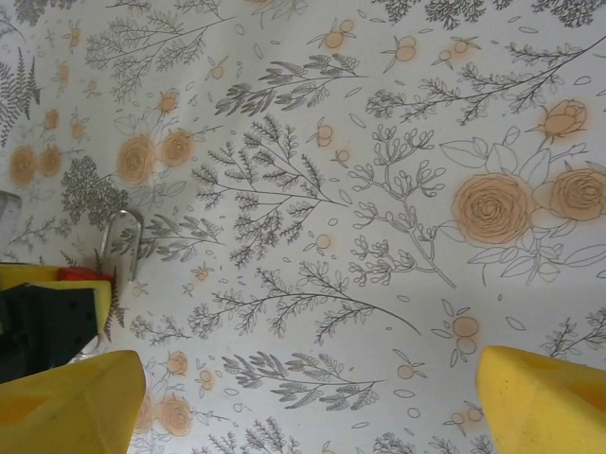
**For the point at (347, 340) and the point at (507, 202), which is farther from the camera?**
The point at (347, 340)

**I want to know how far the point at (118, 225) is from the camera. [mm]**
300 millimetres

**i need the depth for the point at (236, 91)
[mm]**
263 millimetres

